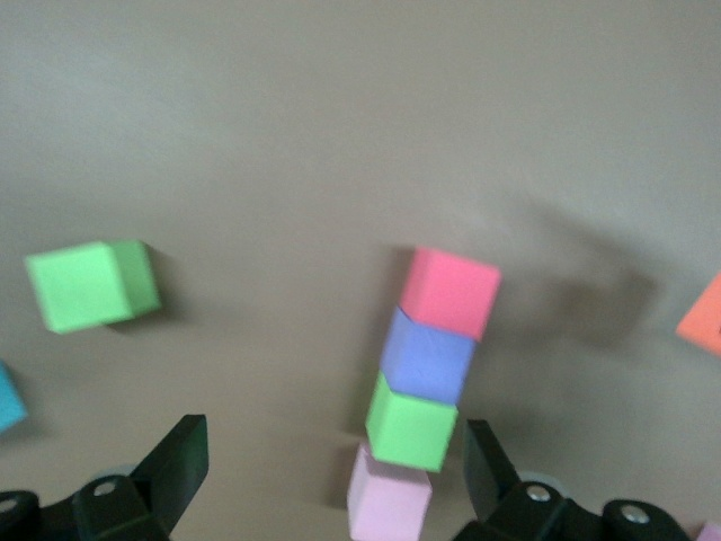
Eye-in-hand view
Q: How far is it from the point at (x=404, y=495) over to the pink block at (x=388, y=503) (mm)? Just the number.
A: 16
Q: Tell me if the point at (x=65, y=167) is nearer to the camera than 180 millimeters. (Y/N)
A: N.
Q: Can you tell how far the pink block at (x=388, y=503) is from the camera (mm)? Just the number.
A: 365
